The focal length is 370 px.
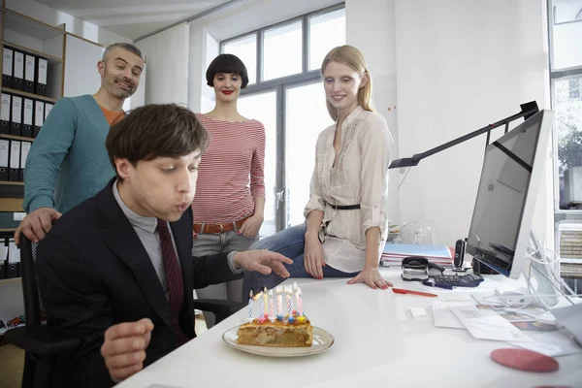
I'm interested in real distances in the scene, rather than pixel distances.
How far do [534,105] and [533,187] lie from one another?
0.67m

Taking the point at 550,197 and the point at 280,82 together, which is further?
the point at 280,82

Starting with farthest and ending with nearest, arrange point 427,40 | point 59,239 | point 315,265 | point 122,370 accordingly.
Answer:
point 427,40
point 315,265
point 59,239
point 122,370

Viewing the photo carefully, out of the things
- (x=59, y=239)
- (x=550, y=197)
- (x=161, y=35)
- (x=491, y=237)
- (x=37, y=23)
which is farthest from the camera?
(x=161, y=35)

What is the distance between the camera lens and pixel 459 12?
2525 mm

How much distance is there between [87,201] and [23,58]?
2.84 meters

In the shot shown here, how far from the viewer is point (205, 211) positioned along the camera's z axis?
164 cm

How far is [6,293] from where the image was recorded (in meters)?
3.07

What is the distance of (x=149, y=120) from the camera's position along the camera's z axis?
87cm

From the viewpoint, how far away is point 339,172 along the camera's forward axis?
1.31 metres

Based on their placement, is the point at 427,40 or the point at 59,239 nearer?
the point at 59,239

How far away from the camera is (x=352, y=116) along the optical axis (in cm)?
135

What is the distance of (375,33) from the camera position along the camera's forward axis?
291 centimetres

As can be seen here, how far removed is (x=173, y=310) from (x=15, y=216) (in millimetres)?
2723

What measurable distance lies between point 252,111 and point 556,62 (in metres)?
2.70

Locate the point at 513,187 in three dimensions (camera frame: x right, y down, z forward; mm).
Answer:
(538, -15, 905)

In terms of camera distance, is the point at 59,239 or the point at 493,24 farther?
the point at 493,24

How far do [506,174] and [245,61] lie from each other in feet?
12.0

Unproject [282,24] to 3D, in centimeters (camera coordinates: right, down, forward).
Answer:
(-9, -175, 388)

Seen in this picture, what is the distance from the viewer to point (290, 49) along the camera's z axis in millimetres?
3861

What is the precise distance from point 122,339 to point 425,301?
2.30ft

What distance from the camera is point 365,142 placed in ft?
4.13

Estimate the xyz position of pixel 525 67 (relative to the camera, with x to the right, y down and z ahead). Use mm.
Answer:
(1431, -773, 2287)
